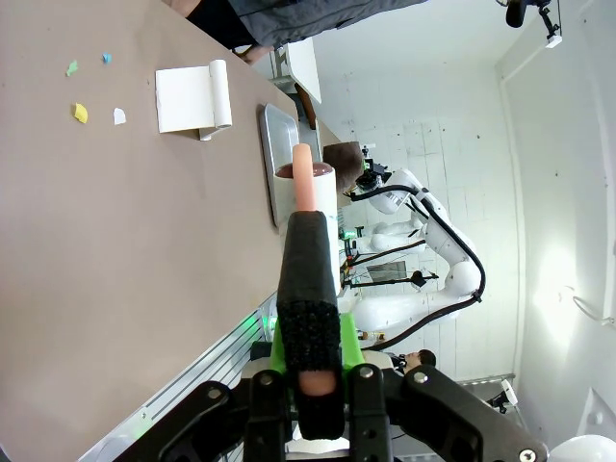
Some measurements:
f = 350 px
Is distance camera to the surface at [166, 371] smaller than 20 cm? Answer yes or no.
No
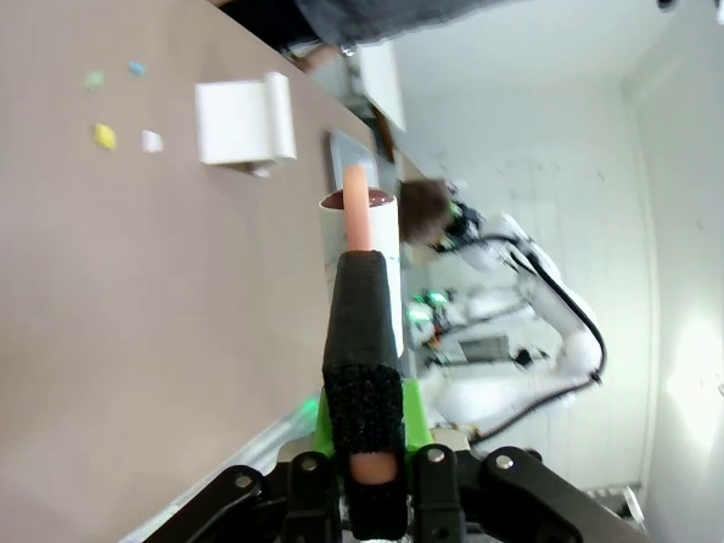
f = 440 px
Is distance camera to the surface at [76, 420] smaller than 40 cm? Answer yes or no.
Yes
